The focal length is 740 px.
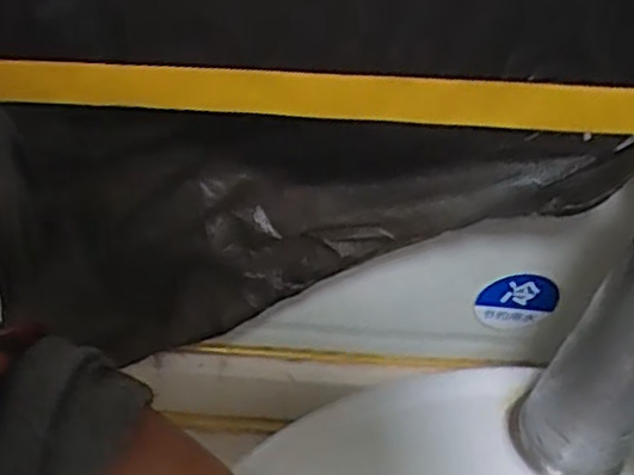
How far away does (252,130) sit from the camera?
1.089ft

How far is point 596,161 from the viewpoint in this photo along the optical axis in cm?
32.5

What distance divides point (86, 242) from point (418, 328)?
21.1 centimetres

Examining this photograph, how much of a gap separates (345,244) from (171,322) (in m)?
0.126

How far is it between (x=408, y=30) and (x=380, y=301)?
193 millimetres

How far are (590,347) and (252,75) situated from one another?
0.558ft

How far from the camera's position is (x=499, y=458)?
352 millimetres

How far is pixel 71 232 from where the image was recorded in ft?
1.270

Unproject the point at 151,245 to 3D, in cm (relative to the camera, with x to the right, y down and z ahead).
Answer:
(-9.2, 0.4, 39.7)

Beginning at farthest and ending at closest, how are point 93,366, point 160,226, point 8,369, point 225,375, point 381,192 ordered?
point 225,375 > point 160,226 > point 381,192 > point 93,366 > point 8,369

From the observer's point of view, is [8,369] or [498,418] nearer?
[8,369]

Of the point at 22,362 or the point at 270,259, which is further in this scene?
the point at 270,259

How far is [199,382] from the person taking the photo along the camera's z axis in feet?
1.579

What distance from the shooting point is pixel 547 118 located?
1.019 ft

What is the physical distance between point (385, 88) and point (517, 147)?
6.6cm

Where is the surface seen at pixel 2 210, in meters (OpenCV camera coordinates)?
(-0.166, -0.014, 0.374)

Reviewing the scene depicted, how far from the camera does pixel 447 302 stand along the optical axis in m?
0.452

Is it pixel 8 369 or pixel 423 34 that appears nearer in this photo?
pixel 8 369

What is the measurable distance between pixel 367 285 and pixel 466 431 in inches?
4.64

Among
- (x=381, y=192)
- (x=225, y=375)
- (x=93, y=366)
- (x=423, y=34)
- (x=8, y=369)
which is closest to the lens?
(x=8, y=369)

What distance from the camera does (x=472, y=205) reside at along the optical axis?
34.9 cm

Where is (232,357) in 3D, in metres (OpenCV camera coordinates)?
(-0.057, 0.080, 0.483)

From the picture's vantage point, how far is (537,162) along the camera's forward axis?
12.90 inches
